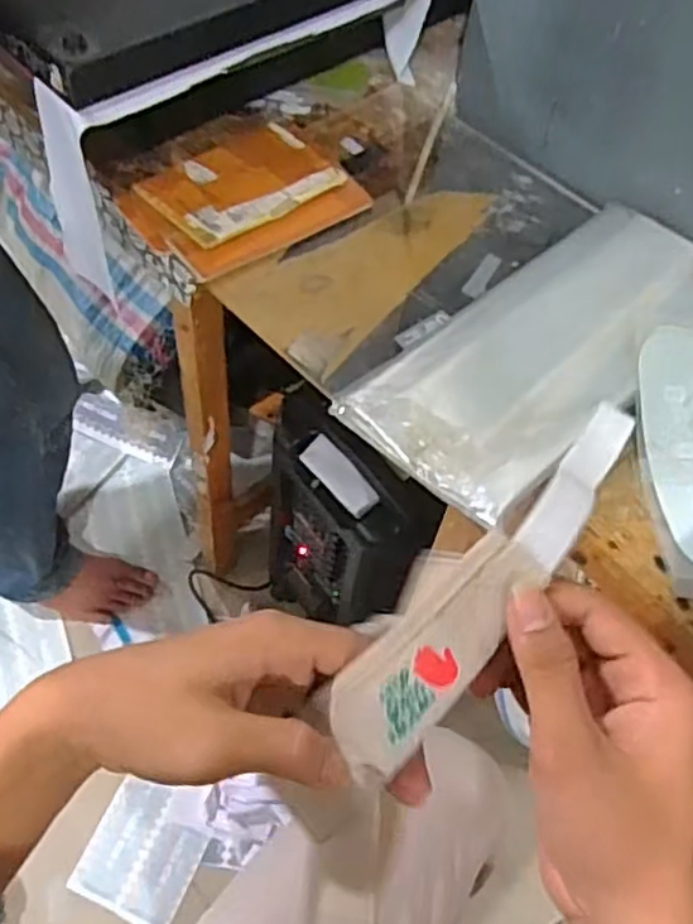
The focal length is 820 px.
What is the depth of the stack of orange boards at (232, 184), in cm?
73.7
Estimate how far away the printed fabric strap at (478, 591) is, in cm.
35.6
